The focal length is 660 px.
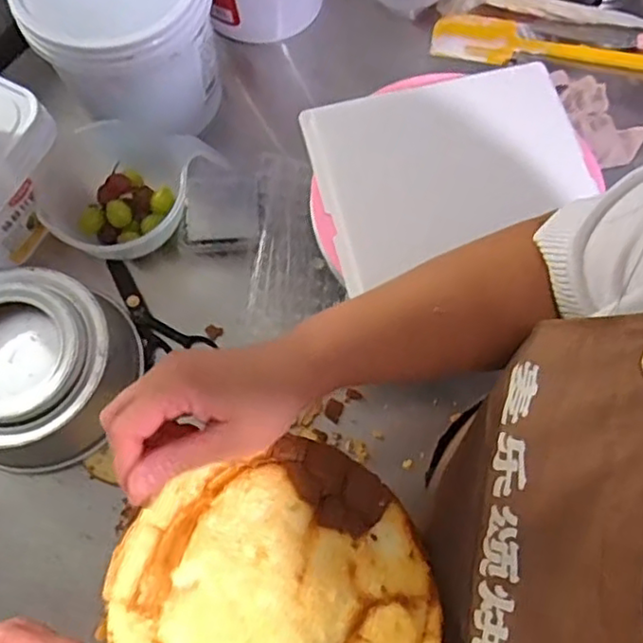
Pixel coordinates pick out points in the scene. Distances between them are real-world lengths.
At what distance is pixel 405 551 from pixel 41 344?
437 mm

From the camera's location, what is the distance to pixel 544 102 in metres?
0.690

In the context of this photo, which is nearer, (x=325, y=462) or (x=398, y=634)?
(x=398, y=634)

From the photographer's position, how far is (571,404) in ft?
1.115

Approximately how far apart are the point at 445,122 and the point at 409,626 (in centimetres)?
46.1

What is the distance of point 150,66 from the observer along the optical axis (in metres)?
0.665

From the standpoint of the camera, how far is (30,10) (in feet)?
2.114

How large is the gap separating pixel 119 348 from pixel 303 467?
36.4 centimetres

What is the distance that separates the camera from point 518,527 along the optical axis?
354mm

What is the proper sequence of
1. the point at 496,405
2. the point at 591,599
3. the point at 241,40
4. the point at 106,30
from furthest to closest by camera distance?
the point at 241,40 → the point at 106,30 → the point at 496,405 → the point at 591,599

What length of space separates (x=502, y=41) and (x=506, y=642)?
73.9cm

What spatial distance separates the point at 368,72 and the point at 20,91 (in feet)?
1.513

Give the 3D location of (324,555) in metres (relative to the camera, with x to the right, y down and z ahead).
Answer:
(0.002, 0.145, 0.407)

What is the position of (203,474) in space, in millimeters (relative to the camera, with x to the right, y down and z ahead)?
(-72, 93, 403)

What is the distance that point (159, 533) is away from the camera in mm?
380

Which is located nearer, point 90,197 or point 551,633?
point 551,633

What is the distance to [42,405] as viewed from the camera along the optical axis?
0.642m

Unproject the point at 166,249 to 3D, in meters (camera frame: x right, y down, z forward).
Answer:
(-0.180, -0.084, 0.772)

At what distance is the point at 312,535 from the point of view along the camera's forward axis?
41.2 centimetres

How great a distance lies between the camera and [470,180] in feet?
2.104

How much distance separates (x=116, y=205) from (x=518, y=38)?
1.824 ft

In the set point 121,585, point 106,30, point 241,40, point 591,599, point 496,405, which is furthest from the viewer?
point 241,40

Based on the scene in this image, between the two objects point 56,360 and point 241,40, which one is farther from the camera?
point 241,40
